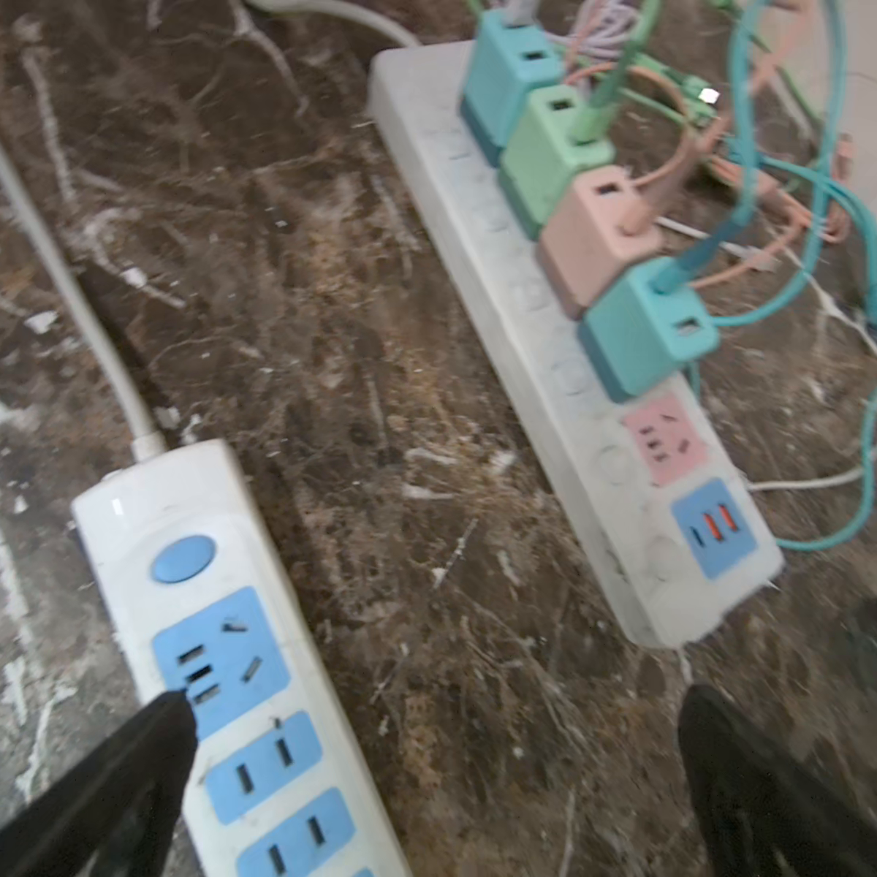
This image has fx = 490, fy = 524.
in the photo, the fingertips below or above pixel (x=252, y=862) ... above
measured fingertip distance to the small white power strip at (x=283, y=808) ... 3.7 inches
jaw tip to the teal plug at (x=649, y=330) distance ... 6.1 inches
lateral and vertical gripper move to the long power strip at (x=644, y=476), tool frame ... 3.7 inches to the right, then 1.1 inches down
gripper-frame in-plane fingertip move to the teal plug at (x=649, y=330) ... 3.3 inches to the right, then 1.4 inches up
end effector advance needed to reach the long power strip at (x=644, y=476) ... 4.9 inches
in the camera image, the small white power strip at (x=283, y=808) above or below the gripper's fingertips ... below
